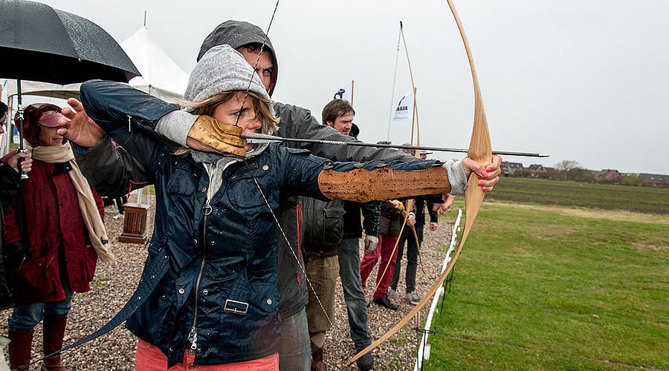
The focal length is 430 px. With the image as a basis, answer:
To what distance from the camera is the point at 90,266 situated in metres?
3.10

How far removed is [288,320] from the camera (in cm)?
202

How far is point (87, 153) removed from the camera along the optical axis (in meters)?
1.58

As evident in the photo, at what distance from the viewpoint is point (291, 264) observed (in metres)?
2.03

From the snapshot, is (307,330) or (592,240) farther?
(592,240)

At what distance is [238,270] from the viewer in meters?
1.51

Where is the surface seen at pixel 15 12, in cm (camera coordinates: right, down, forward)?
(-199, -108, 271)

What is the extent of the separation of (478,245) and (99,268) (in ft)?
28.2

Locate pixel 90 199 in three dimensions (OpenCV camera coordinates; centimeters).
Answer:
(-172, 10, 305)

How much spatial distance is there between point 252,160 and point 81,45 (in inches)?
82.9

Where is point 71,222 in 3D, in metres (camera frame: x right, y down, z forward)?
(-1.80, 0.26, 2.97)

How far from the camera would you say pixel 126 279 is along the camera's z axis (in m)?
5.39

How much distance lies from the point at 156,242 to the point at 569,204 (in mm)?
31045

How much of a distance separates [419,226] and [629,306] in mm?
3731

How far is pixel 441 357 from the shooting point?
13.5 feet

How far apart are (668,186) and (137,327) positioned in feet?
252

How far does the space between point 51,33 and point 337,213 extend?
2200 mm

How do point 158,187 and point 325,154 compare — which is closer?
point 158,187

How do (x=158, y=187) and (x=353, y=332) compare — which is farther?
(x=353, y=332)

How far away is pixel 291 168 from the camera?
5.35ft

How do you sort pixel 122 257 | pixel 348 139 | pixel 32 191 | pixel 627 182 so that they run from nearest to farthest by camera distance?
1. pixel 348 139
2. pixel 32 191
3. pixel 122 257
4. pixel 627 182

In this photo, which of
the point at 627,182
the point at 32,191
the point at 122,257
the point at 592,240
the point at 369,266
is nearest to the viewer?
the point at 32,191

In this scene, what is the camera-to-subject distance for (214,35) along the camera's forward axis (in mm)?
2215
